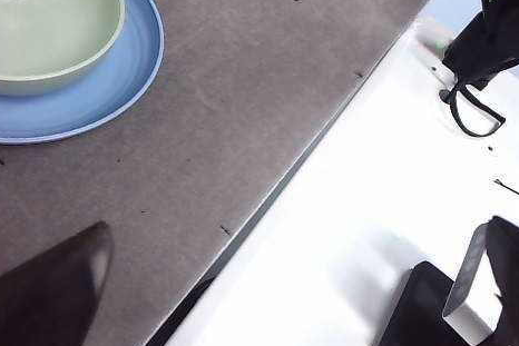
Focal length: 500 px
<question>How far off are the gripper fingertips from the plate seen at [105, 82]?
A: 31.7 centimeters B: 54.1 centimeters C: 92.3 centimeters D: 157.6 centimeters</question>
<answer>A</answer>
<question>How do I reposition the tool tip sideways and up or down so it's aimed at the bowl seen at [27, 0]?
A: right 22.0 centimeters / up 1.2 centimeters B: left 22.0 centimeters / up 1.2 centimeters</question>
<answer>B</answer>
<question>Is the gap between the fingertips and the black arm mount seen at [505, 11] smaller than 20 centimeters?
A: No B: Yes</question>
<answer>A</answer>
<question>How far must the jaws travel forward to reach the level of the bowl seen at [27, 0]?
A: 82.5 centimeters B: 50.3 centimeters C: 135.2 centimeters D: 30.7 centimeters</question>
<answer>D</answer>
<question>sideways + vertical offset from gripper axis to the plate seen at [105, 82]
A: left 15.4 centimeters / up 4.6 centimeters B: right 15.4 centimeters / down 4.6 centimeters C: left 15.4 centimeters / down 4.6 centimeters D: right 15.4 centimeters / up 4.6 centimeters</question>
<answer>C</answer>
